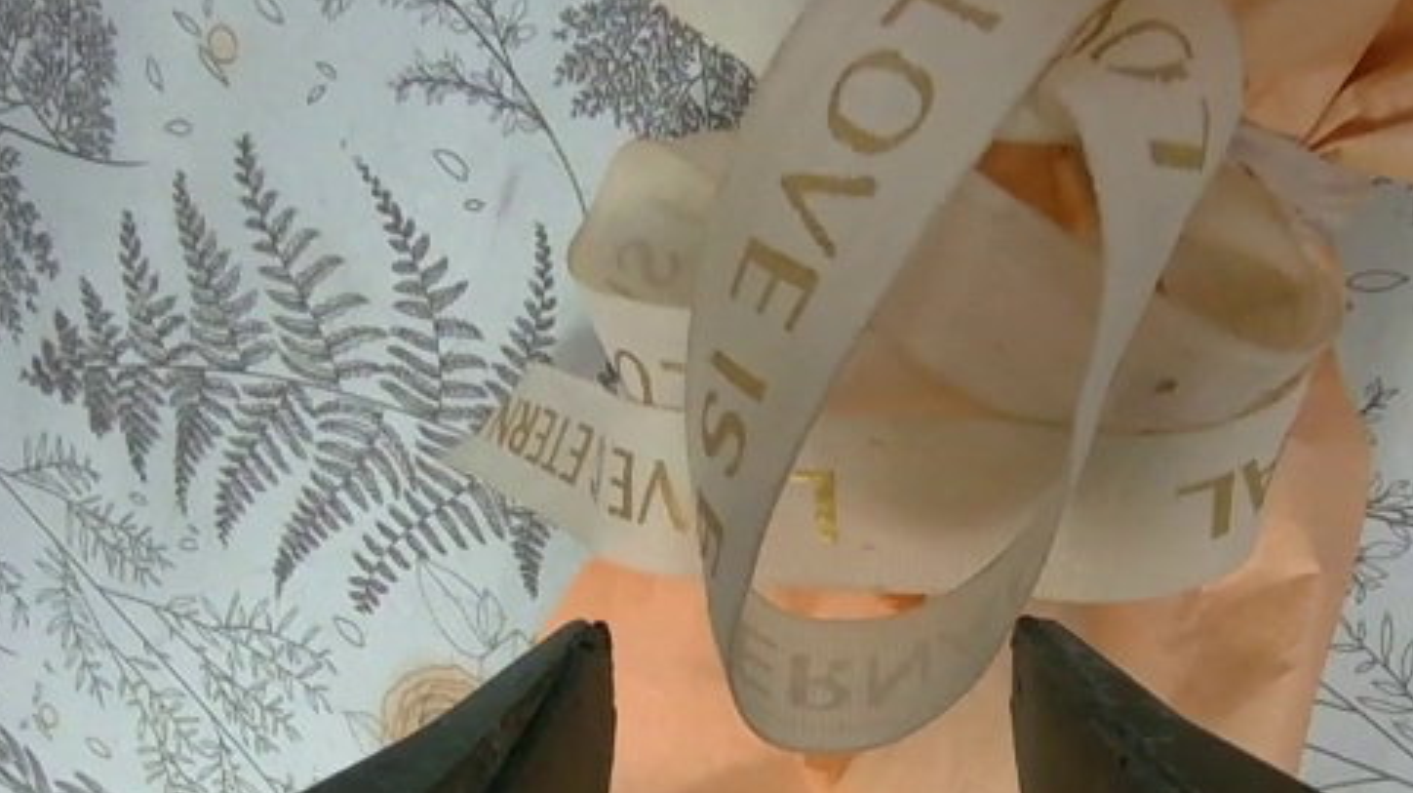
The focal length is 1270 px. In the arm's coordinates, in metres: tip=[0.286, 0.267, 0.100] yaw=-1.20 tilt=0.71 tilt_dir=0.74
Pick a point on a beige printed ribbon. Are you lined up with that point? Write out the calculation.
Beige printed ribbon: at (946, 370)
Going straight down, the gripper lands at: (809, 649)
Error right in the picture ≈ 0.011 m
Error up in the picture ≈ 0.030 m
Picture right, in the arm's axes = (cos(yaw), sin(yaw)) = (cos(-1.20), sin(-1.20)) = (0.362, -0.932)
Picture up, in the arm's axes = (-sin(yaw), cos(yaw)) = (0.932, 0.362)
Move = error right × picture right + error up × picture up = 0.011 × (0.362, -0.932) + 0.030 × (0.932, 0.362) = (0.032, 0.001) m
Target = tip + move = (0.286, 0.267) + (0.032, 0.001) = (0.318, 0.268) m
Length of the move = √(0.032² + 0.001²) = 0.032 m
Lined up (within 0.02 m)? 0.032 ≥ 0.02, so no
